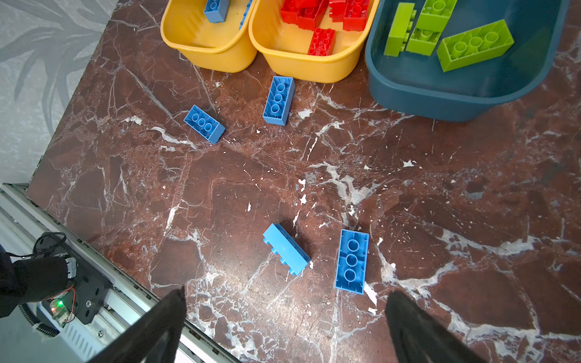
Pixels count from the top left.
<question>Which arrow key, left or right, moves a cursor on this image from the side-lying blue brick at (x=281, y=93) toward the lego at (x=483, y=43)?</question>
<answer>right</answer>
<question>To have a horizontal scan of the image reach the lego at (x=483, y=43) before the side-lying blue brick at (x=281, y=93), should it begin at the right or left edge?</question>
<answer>right</answer>
